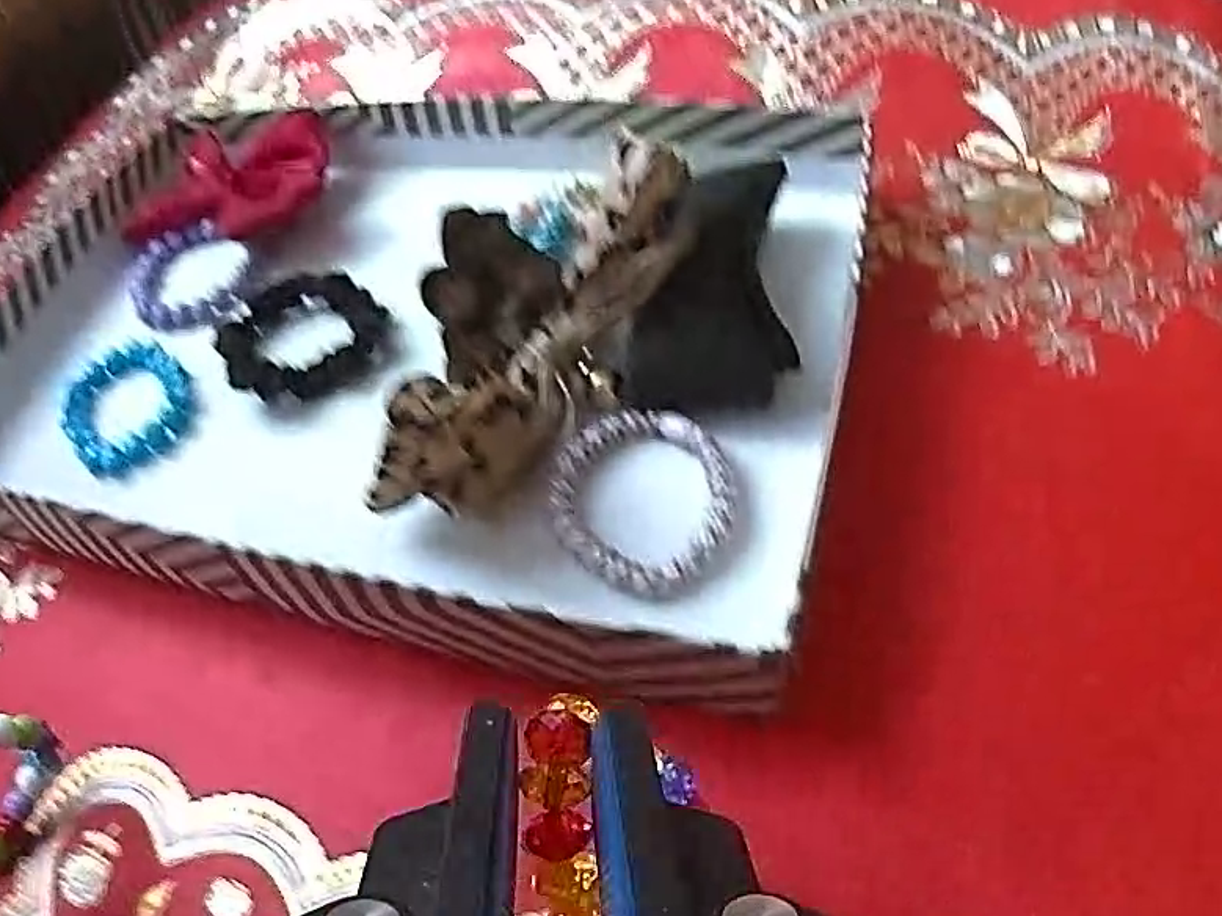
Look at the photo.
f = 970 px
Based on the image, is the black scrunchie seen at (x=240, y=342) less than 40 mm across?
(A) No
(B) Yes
A

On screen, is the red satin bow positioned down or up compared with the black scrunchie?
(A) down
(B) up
B

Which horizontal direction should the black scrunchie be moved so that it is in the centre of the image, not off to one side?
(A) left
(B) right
B

